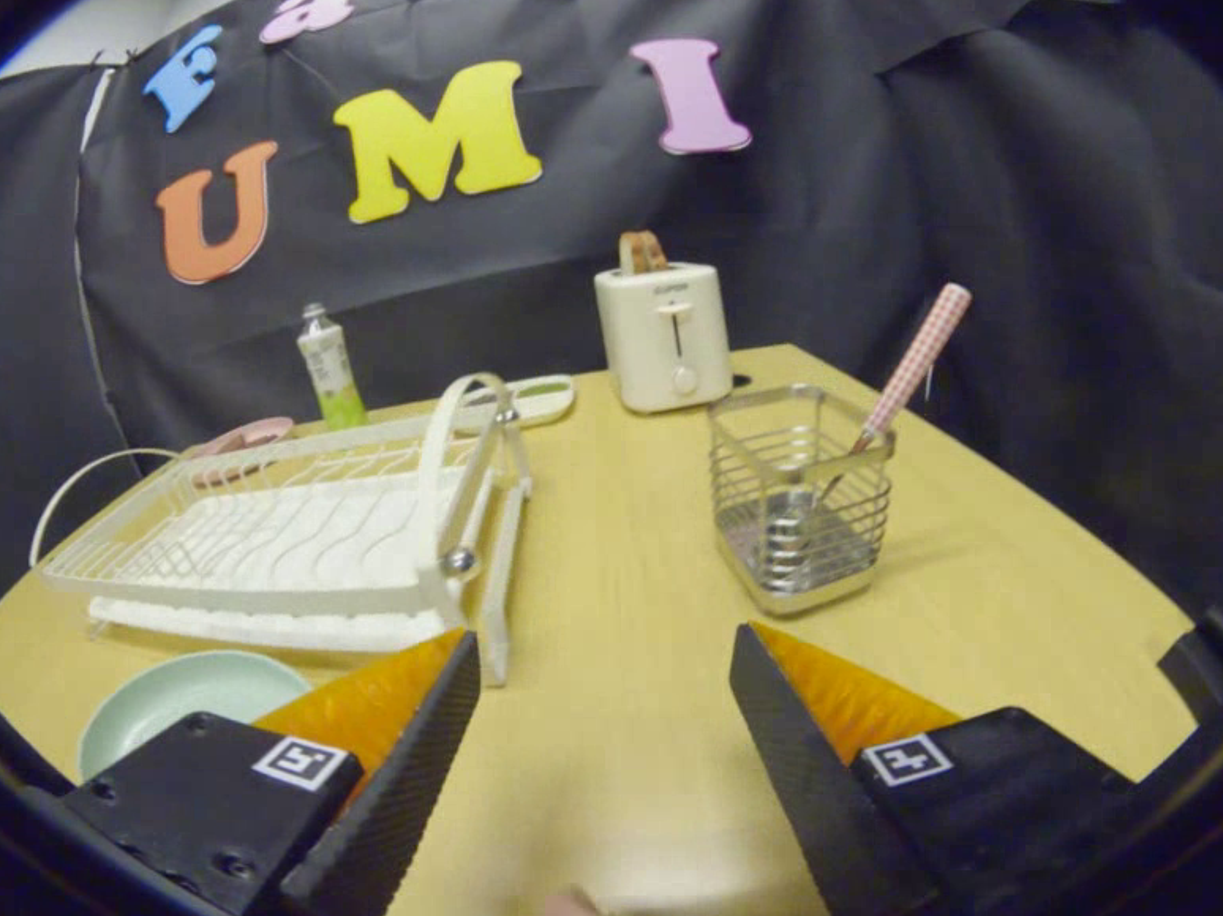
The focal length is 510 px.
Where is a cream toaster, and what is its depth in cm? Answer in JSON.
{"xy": [666, 330], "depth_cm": 50.7}
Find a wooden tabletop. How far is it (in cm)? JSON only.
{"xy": [612, 619], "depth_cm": 26.7}
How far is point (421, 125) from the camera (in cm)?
68.3
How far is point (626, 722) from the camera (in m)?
0.195
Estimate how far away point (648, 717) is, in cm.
19.5
